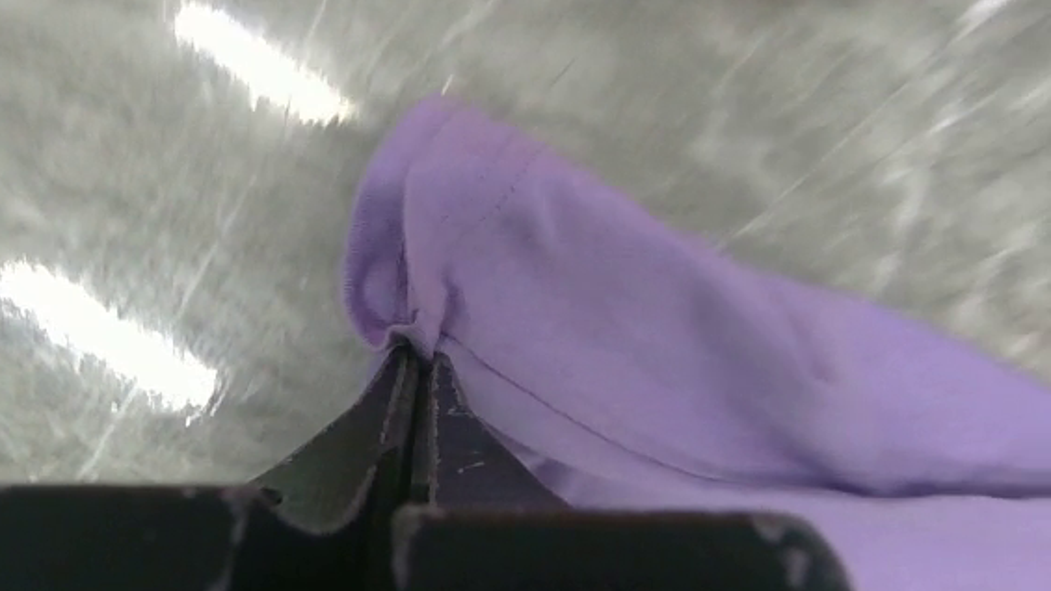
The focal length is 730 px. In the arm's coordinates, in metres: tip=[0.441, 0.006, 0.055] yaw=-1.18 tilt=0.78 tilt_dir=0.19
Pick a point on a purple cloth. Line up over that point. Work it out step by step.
Purple cloth: pixel (655, 372)
Spot straight below the gripper: (404, 335)
Error right in the image ≈ 0.068 m
Error up in the image ≈ -0.012 m
Image right, in the arm's axes = (cos(yaw), sin(yaw)) = (cos(-1.18), sin(-1.18)) = (0.381, -0.925)
Image up, in the arm's axes = (-sin(yaw), cos(yaw)) = (0.925, 0.381)
Move = error right · image right + error up · image up = 0.068 · (0.381, -0.925) + (-0.012) · (0.925, 0.381) = (0.015, -0.067) m
Target = tip + move = (0.441, 0.006) + (0.015, -0.067) = (0.456, -0.061) m
Distance to move = √(0.015² + (-0.067)²) = 0.069 m
Lined up to begin with (within 0.02 m)? 0.069 ≥ 0.02, so no
